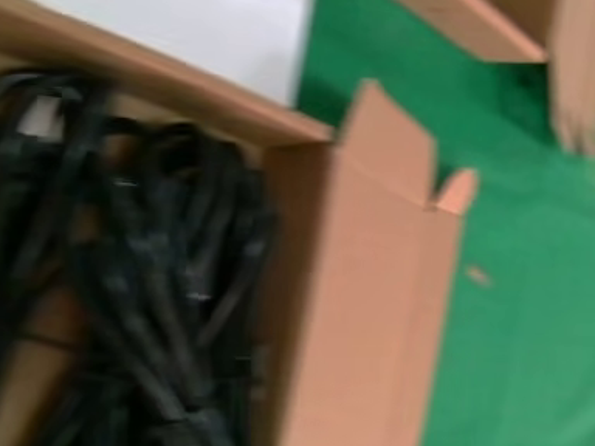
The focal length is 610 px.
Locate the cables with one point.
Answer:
[99,373]

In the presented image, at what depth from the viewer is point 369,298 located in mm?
402

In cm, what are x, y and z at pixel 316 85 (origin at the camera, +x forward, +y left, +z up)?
(36.8, -1.2, 8.2)

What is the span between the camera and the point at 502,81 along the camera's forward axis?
0.507m

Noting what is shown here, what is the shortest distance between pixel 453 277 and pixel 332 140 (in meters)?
0.231

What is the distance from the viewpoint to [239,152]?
277 mm

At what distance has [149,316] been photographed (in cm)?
22.3

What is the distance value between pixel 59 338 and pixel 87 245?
68 mm

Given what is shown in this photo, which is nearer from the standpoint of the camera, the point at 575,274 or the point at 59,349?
the point at 59,349

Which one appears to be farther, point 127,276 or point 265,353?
point 265,353

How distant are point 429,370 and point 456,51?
0.245 metres

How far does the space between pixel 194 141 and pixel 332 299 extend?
126mm

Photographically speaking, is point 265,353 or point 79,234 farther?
point 265,353

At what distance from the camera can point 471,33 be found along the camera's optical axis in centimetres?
42.7

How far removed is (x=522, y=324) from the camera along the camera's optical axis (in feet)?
1.867

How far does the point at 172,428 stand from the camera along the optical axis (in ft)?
0.753

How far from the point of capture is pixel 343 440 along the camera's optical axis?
0.386 metres

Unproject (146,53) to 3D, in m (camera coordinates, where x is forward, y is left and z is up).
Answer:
(0.233, 0.057, 0.064)
